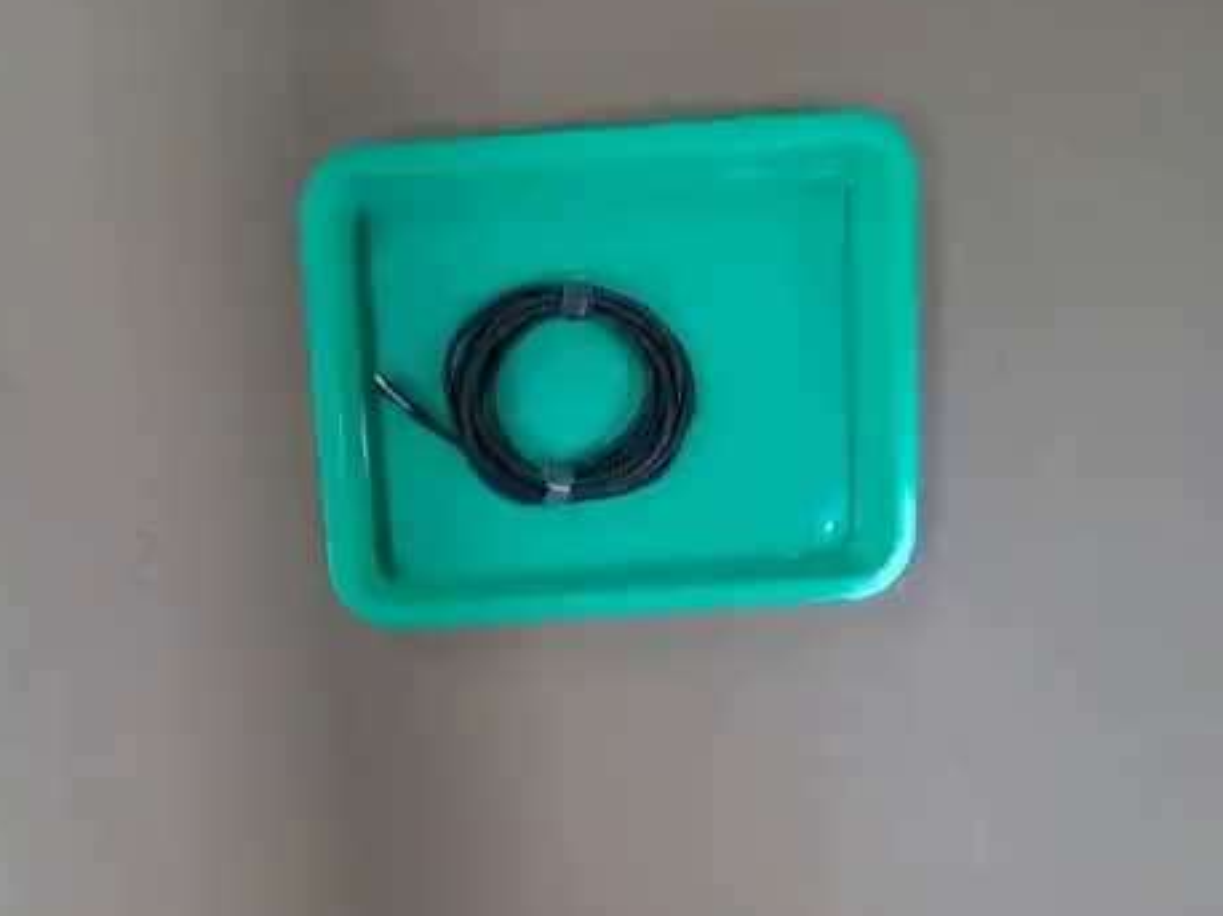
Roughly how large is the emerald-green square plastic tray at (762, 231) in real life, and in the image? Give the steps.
Real size ~ 33.9 cm
Edge pixels: (313, 394), (917, 349)
Size in pixels = sqrt((917 - 313)**2 + (394 - 349)**2) = 606 px
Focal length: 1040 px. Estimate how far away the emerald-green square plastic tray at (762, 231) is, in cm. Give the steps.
Distance = focal length * real size / size in pixels = 1040 * 33.9 / 606 = 58.2 cm
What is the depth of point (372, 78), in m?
0.577
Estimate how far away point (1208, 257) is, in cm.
57.9
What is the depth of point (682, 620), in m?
0.620
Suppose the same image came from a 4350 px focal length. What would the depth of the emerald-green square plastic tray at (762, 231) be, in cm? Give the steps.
Distance = focal length * real size / size in pixels = 4350 * 33.9 / 606 = 243.3 cm
